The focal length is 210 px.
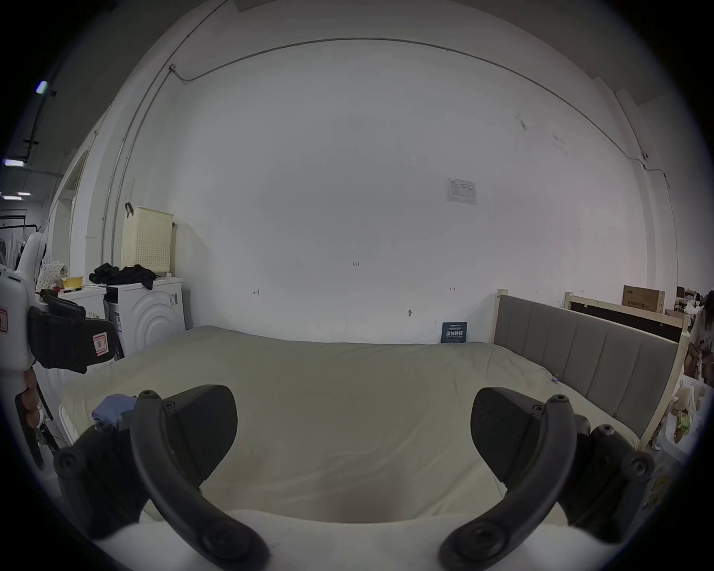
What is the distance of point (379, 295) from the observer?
1.253 meters

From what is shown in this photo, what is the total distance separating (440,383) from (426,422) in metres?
0.252

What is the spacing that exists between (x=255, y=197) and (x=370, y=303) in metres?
1.028

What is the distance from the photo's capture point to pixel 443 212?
47.35 inches

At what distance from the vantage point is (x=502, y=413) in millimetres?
62

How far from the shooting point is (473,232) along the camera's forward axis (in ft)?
3.955

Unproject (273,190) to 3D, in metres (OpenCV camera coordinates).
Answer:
(-0.549, -0.620, 1.222)

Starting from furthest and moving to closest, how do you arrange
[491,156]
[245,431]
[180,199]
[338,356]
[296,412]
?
1. [180,199]
2. [491,156]
3. [338,356]
4. [296,412]
5. [245,431]

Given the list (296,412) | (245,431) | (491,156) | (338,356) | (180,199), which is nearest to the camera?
(245,431)

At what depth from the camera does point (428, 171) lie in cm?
118.3

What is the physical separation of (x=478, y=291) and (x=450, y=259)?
291 mm

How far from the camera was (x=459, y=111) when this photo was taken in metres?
1.121

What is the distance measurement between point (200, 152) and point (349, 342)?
1.912m

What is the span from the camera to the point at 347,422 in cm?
52.8

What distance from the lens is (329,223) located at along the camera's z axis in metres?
1.230

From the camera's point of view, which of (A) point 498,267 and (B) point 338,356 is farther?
(A) point 498,267

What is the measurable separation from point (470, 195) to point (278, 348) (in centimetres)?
149.7

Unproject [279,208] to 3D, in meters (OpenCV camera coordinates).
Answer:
(-0.493, -0.493, 1.231)

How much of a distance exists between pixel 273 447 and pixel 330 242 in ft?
3.510

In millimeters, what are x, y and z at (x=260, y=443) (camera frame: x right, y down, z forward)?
(-244, 397, 398)

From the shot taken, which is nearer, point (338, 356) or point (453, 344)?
point (338, 356)

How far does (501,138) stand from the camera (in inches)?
44.40
